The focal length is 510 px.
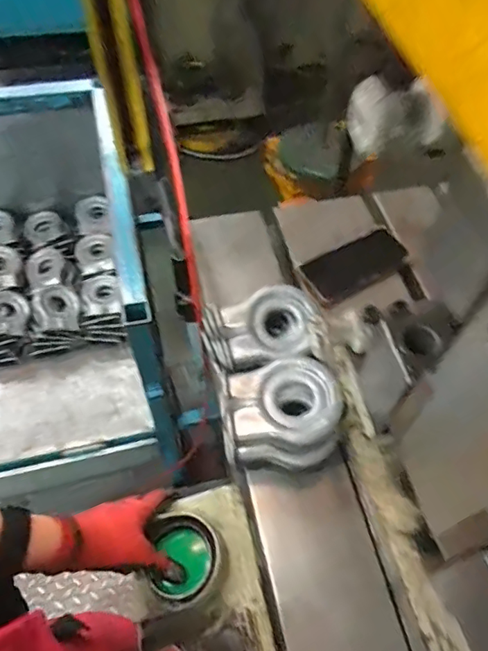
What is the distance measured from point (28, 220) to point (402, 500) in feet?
3.337

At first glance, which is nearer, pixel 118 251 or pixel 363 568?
pixel 363 568

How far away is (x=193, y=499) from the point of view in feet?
1.879

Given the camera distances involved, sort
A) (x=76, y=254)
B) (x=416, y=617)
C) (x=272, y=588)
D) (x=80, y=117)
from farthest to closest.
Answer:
(x=76, y=254)
(x=80, y=117)
(x=272, y=588)
(x=416, y=617)

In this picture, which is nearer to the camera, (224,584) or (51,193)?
(224,584)

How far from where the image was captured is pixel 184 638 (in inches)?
19.71

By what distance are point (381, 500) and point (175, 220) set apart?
21.58 inches

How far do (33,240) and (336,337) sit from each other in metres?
0.883

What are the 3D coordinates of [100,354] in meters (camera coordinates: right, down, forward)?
(-0.303, 0.062, 1.090)

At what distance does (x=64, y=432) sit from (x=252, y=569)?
60.6 cm

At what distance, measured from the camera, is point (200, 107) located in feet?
6.982

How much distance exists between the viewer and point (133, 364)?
42.81 inches

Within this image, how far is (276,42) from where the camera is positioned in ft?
6.153

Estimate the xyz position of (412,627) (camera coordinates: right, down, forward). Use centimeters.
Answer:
(15.5, 27.7, 46.1)

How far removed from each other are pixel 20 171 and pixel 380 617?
110.9 cm

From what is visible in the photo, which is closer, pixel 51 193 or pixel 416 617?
pixel 416 617

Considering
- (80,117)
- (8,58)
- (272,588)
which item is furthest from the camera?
(8,58)

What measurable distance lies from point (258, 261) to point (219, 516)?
0.390 meters

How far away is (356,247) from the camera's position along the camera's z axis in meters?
0.722

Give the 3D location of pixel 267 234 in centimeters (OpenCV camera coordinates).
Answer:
(3.7, -13.8, 77.5)

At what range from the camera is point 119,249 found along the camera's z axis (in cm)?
108.2

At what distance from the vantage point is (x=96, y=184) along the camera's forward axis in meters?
1.261

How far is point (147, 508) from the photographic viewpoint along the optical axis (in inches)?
21.06
